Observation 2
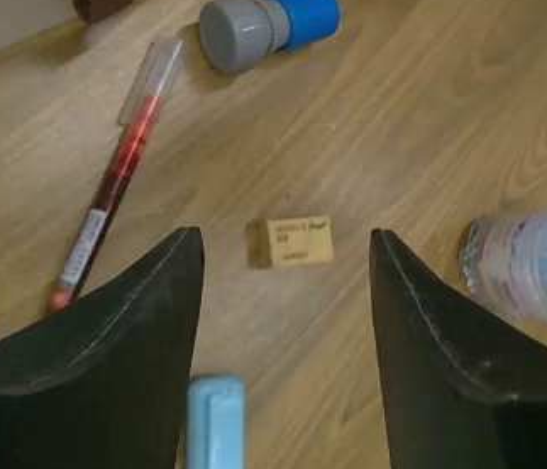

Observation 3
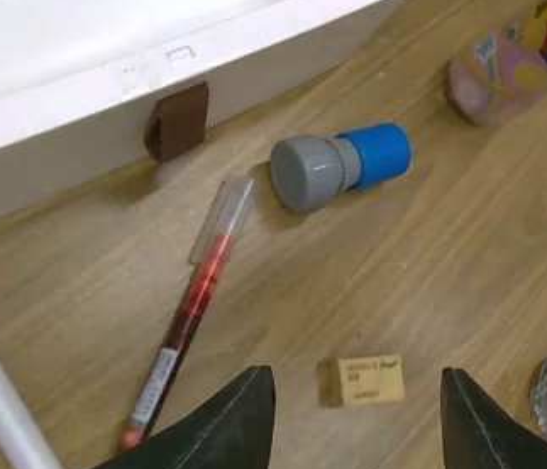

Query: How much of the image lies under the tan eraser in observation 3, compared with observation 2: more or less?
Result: less
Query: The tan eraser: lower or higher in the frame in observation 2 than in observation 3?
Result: higher
